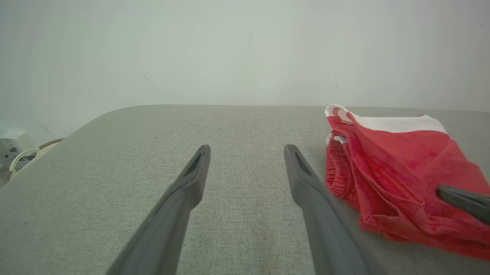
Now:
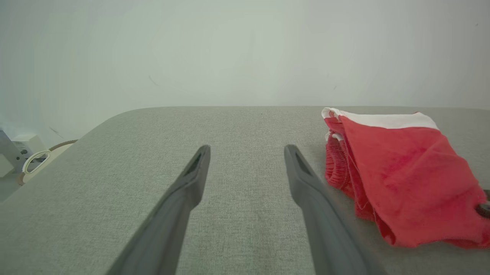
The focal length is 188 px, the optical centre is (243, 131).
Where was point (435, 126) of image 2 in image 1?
[443, 129]
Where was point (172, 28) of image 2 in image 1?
[167, 22]
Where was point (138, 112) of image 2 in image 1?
[128, 110]
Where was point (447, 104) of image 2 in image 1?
[450, 106]
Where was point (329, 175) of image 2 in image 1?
[330, 182]
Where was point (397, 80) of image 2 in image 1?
[399, 81]
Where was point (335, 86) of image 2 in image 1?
[336, 86]
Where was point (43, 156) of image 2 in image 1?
[33, 154]
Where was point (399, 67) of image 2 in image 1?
[402, 67]
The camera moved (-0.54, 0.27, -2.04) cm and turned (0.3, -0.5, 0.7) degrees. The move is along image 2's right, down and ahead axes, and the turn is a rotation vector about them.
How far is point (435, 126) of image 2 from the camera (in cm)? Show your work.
In image 1: (443, 129)
Lens distortion: too large to triangulate
Depth by eye ≈ 22.1 cm
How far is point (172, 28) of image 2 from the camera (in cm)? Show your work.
In image 1: (167, 22)
Lens distortion: small
Corrected for the turn = (167, 22) rotated by (-0.3, 0.5, -0.7) degrees = (168, 25)
Disparity in x = 168 - 172 = -4 px, too small to triangulate
Depth by eye ≈ 49.2 cm
